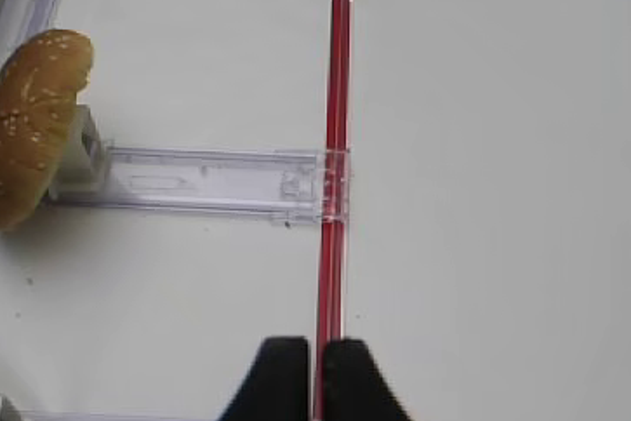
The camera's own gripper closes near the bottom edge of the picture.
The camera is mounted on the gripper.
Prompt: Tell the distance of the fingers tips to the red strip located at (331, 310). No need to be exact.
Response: Approximately 0.25 meters.

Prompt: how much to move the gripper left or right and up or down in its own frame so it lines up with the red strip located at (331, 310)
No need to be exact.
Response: 0.01 meters right, 0.12 meters down.

